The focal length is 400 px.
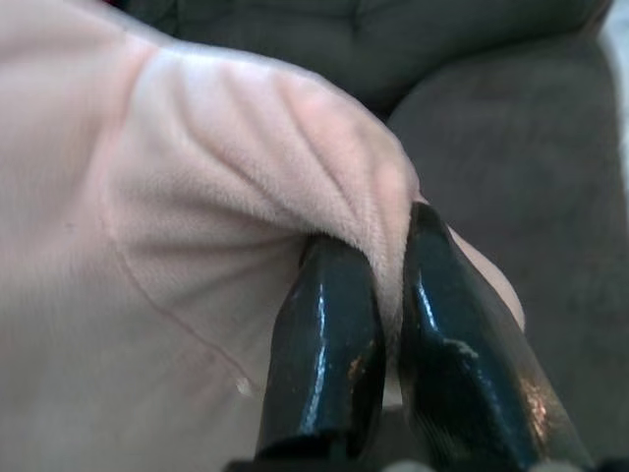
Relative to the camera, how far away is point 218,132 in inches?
3.01

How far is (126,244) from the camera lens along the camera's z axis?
0.083 metres

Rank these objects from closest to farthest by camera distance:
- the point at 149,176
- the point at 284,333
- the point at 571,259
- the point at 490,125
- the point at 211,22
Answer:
the point at 284,333
the point at 149,176
the point at 571,259
the point at 490,125
the point at 211,22

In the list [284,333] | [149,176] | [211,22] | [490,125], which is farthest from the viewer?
[211,22]

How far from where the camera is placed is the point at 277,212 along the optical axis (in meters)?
0.073

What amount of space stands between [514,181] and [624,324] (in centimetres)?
14.9

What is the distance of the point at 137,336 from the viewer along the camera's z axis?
8.9 centimetres

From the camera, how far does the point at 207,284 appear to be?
85mm

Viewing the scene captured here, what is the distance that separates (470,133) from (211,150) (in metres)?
0.425

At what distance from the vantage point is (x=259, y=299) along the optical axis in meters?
0.089

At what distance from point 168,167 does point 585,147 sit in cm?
46.2

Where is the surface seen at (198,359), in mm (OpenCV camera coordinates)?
(-28, 32, 94)

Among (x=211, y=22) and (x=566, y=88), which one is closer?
(x=566, y=88)

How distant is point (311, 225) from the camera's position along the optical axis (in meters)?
0.070

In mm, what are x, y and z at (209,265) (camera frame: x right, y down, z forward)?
(-22, 8, 84)

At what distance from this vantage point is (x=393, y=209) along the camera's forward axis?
0.069 m

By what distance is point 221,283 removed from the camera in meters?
0.086

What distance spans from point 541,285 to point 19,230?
324mm

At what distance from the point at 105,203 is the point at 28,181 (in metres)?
0.020

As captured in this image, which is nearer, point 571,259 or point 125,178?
point 125,178

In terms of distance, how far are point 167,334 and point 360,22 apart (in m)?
0.629

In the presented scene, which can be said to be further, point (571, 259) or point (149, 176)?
point (571, 259)

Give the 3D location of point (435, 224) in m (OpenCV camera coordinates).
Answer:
(0.021, 0.000, 0.070)
